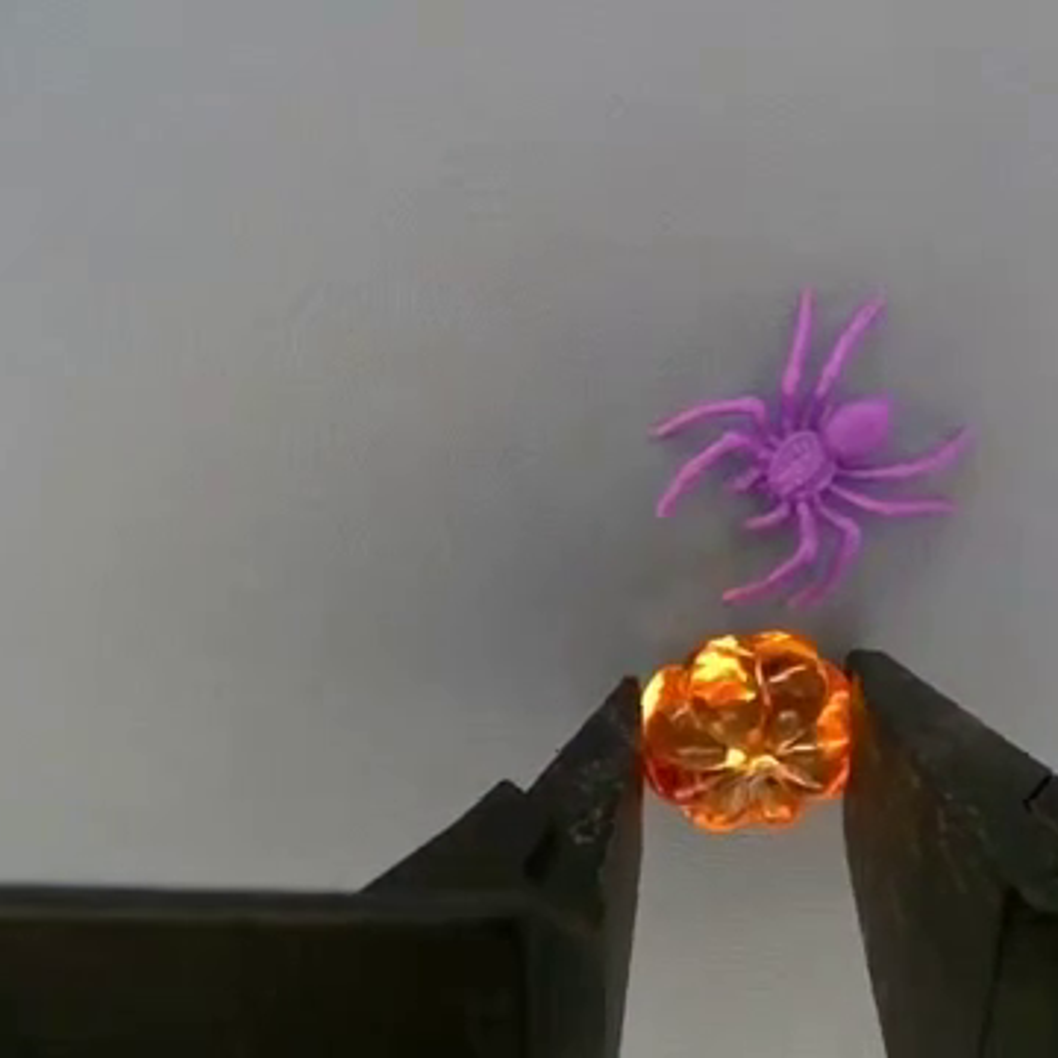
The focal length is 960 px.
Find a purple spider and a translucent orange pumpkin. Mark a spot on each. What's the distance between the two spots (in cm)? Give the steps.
Purple spider: pixel (809, 456), depth ≈ 10.5 cm
Translucent orange pumpkin: pixel (750, 733), depth ≈ 9.9 cm
Difference across the image ≈ 3.0 cm
Depth difference = 10.5 - 9.9 = 0.6 cm
Straight-line distance = √(difference across the image² + depth difference²) = √(3.0² + 0.6²) = 3.1 cm
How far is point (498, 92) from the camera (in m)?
0.099
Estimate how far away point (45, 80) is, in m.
0.099
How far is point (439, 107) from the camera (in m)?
0.100
